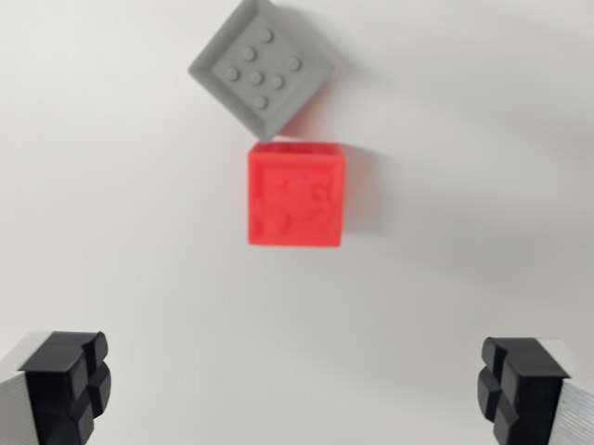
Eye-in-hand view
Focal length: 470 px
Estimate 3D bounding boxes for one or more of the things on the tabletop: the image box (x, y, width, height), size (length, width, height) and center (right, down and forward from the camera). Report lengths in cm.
1. red block: [249, 142, 96, 105]; [5.5, 5.3, 5.3]; [0.0, -2.1, 28.8] cm

